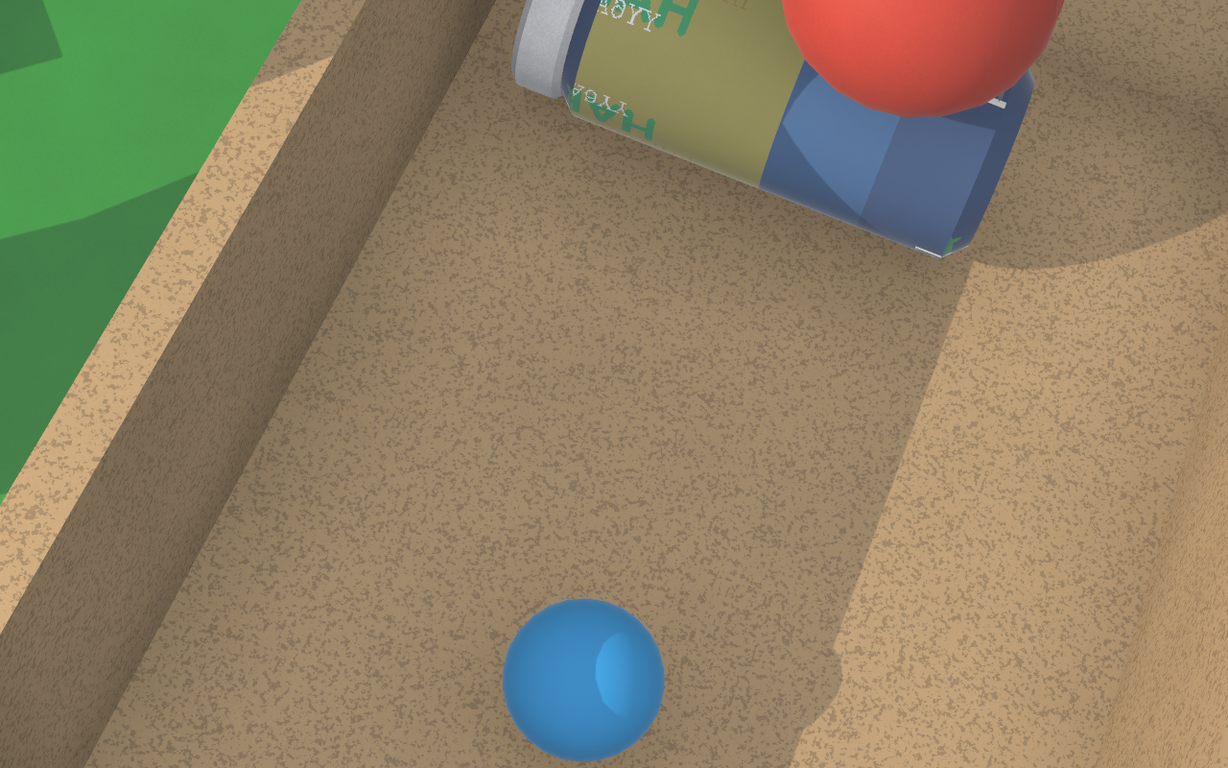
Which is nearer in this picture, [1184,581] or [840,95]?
[1184,581]

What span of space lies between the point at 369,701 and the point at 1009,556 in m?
0.176

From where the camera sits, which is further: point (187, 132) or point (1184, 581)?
point (187, 132)

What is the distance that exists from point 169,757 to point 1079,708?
233mm

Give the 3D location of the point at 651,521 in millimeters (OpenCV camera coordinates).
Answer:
(10, 37, 600)

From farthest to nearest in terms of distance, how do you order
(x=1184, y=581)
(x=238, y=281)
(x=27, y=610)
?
(x=1184, y=581) > (x=238, y=281) > (x=27, y=610)

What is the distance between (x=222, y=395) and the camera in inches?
21.21

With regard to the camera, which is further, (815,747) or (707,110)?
(707,110)

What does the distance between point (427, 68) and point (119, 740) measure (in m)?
0.199

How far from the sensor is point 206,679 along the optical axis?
56.4 cm

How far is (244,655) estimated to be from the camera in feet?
1.865

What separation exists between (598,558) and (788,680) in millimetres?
59

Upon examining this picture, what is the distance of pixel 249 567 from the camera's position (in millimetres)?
580

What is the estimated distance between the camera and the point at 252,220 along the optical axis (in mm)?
504

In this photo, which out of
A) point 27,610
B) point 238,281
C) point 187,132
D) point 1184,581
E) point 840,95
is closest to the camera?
point 27,610

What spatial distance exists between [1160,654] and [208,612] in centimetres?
23.8

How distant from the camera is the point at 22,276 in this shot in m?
0.616

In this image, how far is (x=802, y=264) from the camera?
2.117 feet

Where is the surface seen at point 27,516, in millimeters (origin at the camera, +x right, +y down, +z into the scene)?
(-118, 27, 453)

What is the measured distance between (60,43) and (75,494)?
0.237 m

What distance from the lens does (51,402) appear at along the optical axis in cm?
59.9

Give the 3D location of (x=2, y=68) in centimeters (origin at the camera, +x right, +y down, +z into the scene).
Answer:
(-17.5, -9.0, 64.7)

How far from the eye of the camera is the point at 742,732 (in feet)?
1.886
